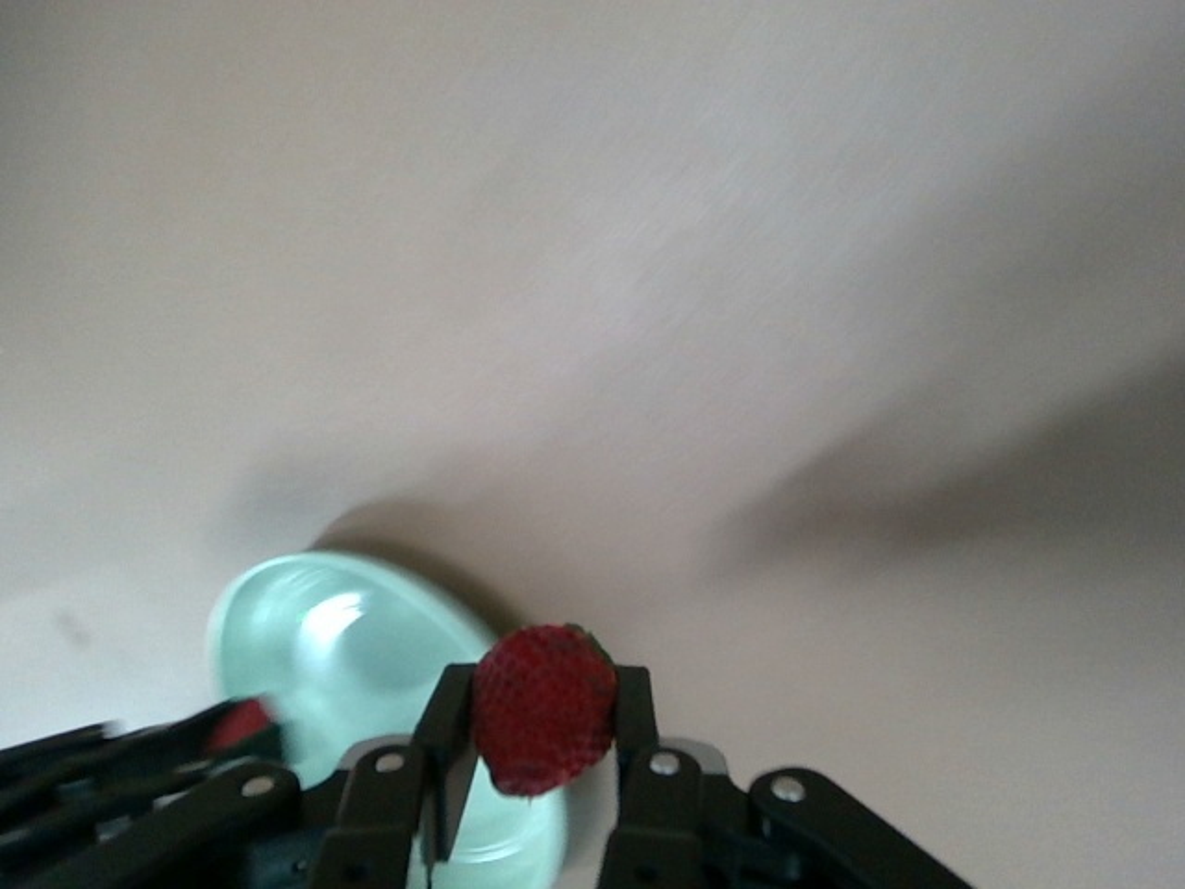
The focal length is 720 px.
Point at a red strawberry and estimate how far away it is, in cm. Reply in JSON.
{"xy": [545, 684], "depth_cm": 14.0}
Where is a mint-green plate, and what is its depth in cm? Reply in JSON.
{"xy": [347, 639], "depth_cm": 33.6}
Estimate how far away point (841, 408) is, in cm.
21.9
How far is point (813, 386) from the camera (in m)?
0.22
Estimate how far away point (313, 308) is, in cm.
29.9
